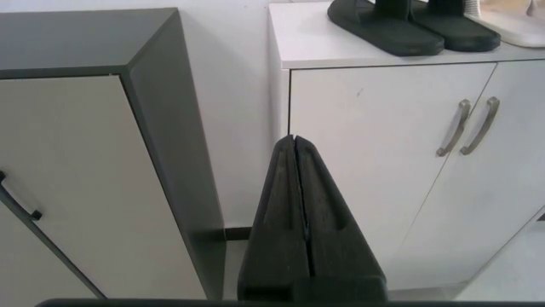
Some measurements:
Q: What's the camera's distance to the surface at (337,37)? A rough figure will do.
A: Approximately 34 centimeters
Q: between the surface at (93,42) and the surface at (456,183) which is further from camera
A: The surface at (456,183)
Q: Depth of the surface at (323,89) from the viewer? A rough figure will do.
A: Approximately 31 centimeters
